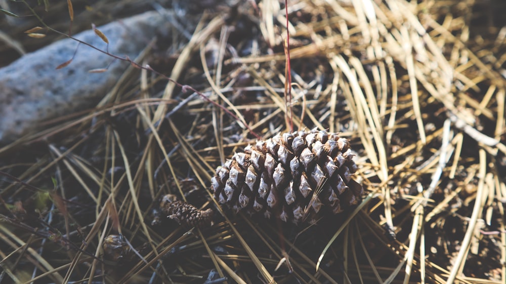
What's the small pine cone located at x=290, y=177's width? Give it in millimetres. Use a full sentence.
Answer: A gripper closing on the small pine cone located at x=290, y=177 needs an opening of about 50 mm.
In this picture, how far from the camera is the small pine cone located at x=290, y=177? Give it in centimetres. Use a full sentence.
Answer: Along the camera's viewing axis, the small pine cone located at x=290, y=177 is 20.0 cm out.
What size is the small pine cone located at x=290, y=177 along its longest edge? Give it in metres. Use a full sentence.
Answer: The estimate for the length of the small pine cone located at x=290, y=177 is 0.080 m.
